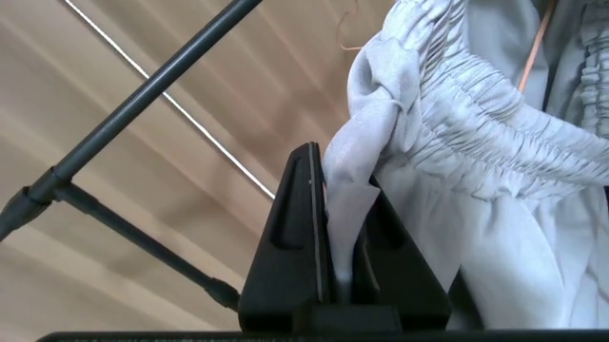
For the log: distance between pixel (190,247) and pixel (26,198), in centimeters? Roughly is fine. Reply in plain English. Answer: Going straight from pixel (190,247) to pixel (26,198) covers 41 cm.
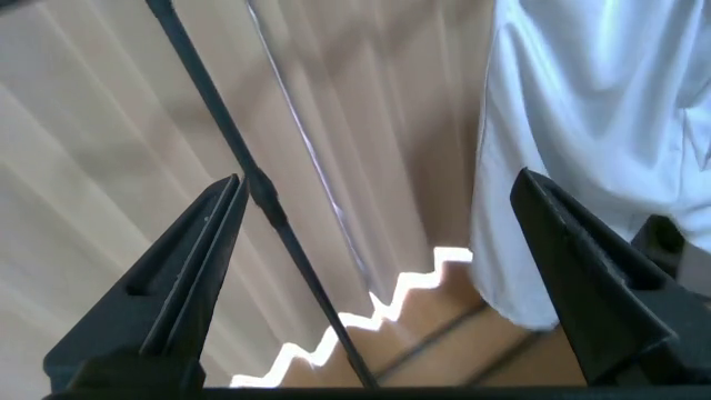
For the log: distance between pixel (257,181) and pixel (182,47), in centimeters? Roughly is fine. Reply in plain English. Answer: Going straight from pixel (257,181) to pixel (182,47) covers 18 cm.
